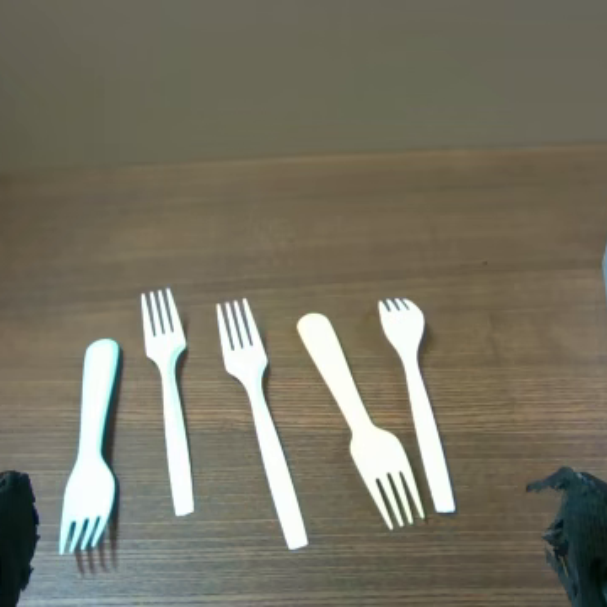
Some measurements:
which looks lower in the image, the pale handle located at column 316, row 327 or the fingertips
The fingertips
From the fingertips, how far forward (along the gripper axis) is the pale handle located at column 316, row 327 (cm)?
Approximately 25.5 cm
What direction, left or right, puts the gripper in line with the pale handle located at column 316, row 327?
Right
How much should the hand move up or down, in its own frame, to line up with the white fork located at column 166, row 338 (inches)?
Down 4.5 in
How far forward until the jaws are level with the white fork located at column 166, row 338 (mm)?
Approximately 256 mm
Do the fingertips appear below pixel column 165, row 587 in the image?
No
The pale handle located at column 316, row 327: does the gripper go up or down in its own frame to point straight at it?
Down
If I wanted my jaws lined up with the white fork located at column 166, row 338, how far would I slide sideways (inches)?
Left 3.6 in
